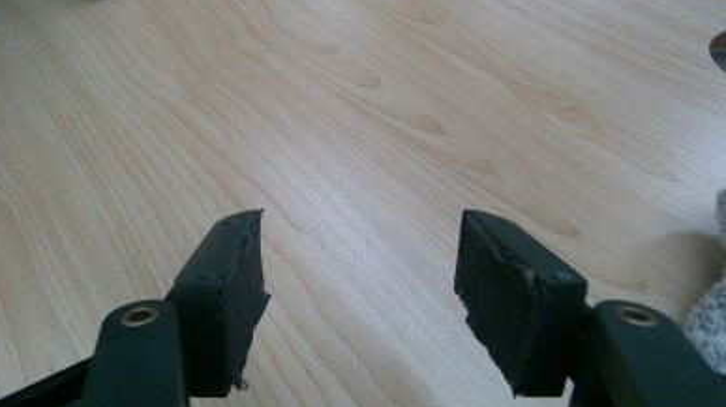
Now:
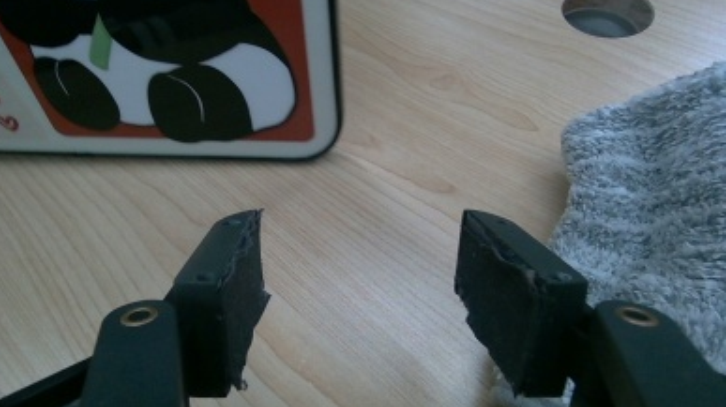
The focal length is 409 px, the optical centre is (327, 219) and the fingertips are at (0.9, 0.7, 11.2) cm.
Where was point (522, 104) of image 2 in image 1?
[659, 149]
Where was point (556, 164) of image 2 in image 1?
[698, 222]
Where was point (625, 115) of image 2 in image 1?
out of view
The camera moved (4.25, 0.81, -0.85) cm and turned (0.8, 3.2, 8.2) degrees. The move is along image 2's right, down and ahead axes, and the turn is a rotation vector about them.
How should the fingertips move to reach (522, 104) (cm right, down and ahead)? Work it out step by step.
Same point in image 1: (659, 149)
Lens distortion: small
Corrected for the turn = (659, 149) rotated by (-0.8, -3.2, -8.2) degrees = (610, 115)
Shift in x = 610 - 522 = 88 px
Pixels from centre = 610 - 327 = 283 px
Depth = (focal length * move right - pixels from centre * move ahead) / shift = (409 * 4.25 - 283 * (-0.85)) / 88 = (1738.25 - (-240.55)) / 88 = 1978.8 / 88 = 22.5 cm
Right of the camera = (x - centre x) * depth / focal length = (522 - 327) * 22.5 / 409 = 10.7 cm
Down from the camera = (y - centre y) * depth / focal length = (104 - 219) * 22.5 / 409 = -6.3 cm
From the fingertips = (right, down, depth) - fingertips = (10.7, -6.3, 22.5) - (0.9, 0.7, 11.2) = (9.8, -7.0, 11.3) cm
Between the fingers? no
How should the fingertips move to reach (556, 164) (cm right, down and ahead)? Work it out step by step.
Same point in image 1: (698, 222)
Lens distortion: small
Corrected for the turn = (698, 222) rotated by (-0.8, -3.2, -8.2) degrees = (655, 179)
Shift in x = 655 - 556 = 99 px
Pixels from centre = 655 - 327 = 328 px
Depth = (focal length * move right - pixels from centre * move ahead) / shift = (409 * 4.25 - 328 * (-0.85)) / 99 = (1738.25 - (-278.8)) / 99 = 2017.05 / 99 = 20.4 cm
Right of the camera = (x - centre x) * depth / focal length = (556 - 327) * 20.4 / 409 = 11.4 cm
Down from the camera = (y - centre y) * depth / focal length = (164 - 219) * 20.4 / 409 = -2.7 cm
From the fingertips = (right, down, depth) - fingertips = (11.4, -2.7, 20.4) - (0.9, 0.7, 11.2) = (10.5, -3.4, 9.2) cm
Between the fingers? no
